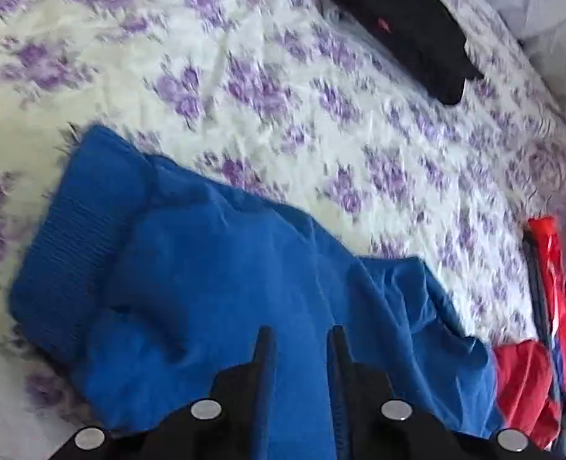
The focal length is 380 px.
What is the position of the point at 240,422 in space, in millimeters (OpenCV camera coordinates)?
(-9, 40, 72)

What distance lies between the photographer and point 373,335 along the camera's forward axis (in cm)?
23.0

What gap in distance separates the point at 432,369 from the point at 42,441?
26.2cm

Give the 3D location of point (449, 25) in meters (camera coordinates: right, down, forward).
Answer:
(0.254, -0.323, 0.486)

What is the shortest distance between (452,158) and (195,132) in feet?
1.325

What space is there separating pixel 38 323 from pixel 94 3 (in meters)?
0.215

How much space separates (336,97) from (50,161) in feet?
0.918

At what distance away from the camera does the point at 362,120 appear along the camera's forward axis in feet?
1.216

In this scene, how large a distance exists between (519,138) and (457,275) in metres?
0.537

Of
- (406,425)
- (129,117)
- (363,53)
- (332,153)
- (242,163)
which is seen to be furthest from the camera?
(363,53)

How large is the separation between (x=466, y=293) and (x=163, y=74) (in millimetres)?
369

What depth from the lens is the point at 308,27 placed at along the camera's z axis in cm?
38.0

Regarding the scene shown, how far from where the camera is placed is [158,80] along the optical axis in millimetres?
221

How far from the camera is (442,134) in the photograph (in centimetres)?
50.8

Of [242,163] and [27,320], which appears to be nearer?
[27,320]

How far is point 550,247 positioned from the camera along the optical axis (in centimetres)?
59.2

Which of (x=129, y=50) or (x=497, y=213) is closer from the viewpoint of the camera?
(x=129, y=50)

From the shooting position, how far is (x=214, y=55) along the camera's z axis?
26.6 cm

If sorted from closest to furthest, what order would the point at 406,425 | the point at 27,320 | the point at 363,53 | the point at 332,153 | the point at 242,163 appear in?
the point at 406,425
the point at 27,320
the point at 242,163
the point at 332,153
the point at 363,53

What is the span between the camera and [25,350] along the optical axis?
12.2 cm

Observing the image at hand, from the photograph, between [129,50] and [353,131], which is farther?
[353,131]

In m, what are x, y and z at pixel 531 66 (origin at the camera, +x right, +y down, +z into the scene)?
(0.597, -0.410, 0.712)

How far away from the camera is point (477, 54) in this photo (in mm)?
625
